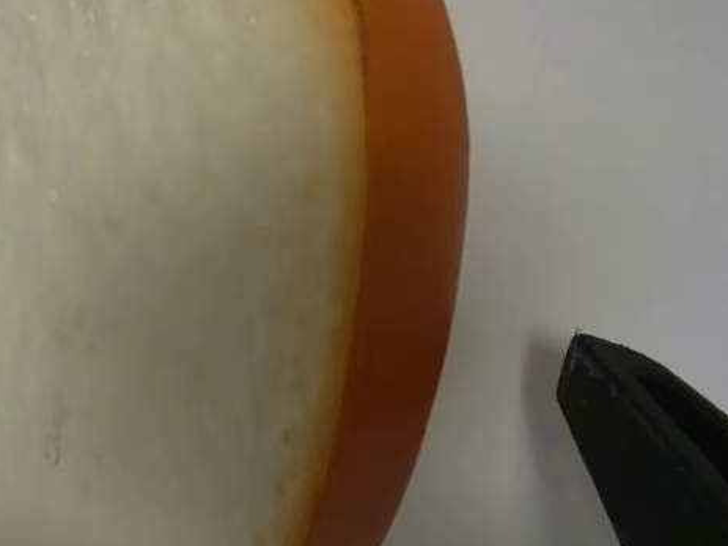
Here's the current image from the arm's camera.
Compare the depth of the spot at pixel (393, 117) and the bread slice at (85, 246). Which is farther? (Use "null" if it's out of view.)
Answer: the bread slice at (85, 246)
